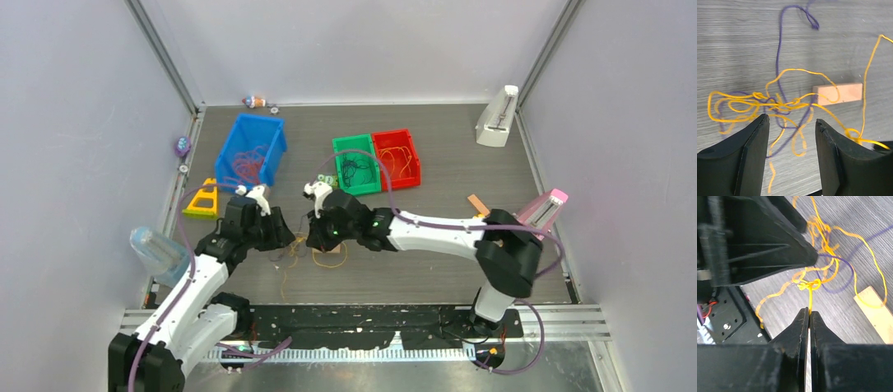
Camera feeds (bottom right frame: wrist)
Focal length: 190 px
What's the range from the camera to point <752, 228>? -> approx. 5.0 inches
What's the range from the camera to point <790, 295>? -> approx. 11.0 inches
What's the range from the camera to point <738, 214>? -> approx. 4.6 inches
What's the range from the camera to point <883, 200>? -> approx. 8.4 inches
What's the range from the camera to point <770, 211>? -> approx. 4.5 inches
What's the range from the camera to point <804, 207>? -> approx. 10.5 inches
